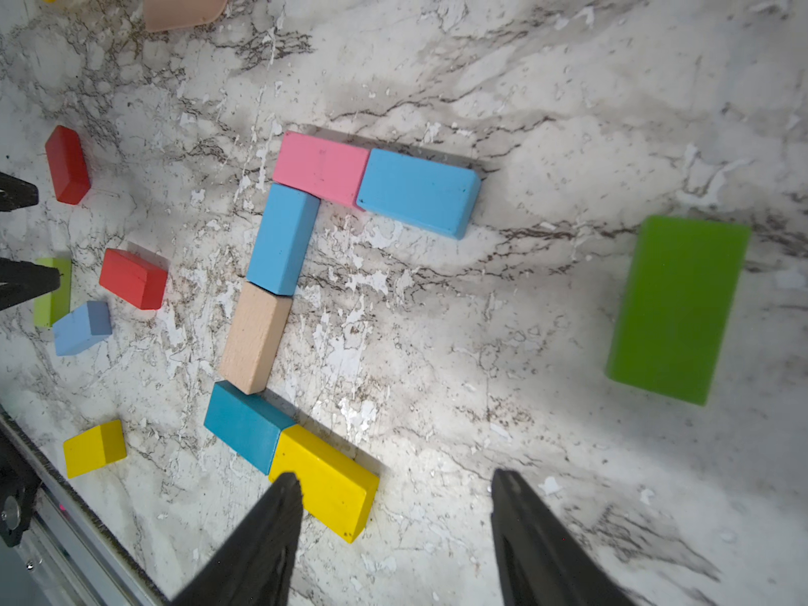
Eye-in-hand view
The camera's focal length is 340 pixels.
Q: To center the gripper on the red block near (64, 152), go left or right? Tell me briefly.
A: Left, judging by the image.
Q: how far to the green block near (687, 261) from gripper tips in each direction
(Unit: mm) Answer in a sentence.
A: Head 107 mm right, 45 mm up and 53 mm forward.
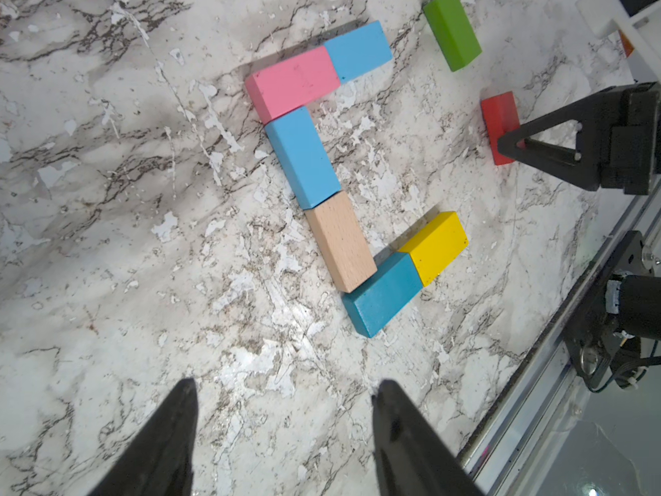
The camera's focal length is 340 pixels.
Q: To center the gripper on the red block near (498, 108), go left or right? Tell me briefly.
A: Right, judging by the image.
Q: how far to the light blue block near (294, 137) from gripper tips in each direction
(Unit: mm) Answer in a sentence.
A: Head 7 mm right, 23 mm up and 150 mm forward.
